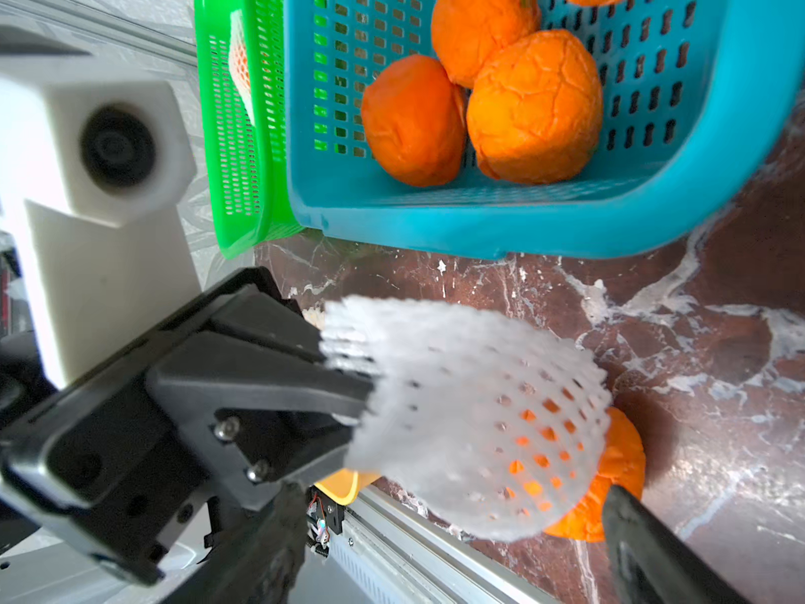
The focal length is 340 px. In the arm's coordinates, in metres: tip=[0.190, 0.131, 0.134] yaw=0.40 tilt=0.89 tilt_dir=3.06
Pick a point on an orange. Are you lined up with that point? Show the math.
Orange: pixel (621, 471)
Spot straight below the gripper: (630, 390)
Error right in the picture ≈ 0.010 m (measured parallel to the ground, though from here the point appears left of the landing spot)
Error up in the picture ≈ -0.026 m
Picture right, in the arm's axes = (cos(yaw), sin(yaw)) = (cos(0.40), sin(0.40)) = (0.921, 0.389)
Picture up, in the arm's axes = (-sin(yaw), cos(yaw)) = (-0.389, 0.921)
Move = error right × picture right + error up × picture up = 0.010 × (0.921, 0.389) + (-0.026) × (-0.389, 0.921) = (0.019, -0.020) m
Target = tip + move = (0.190, 0.131) + (0.019, -0.020) = (0.209, 0.111) m
Distance to move = √(0.019² + (-0.020)²) = 0.028 m
Lined up (within 0.02 m)? 0.028 ≥ 0.02, so no
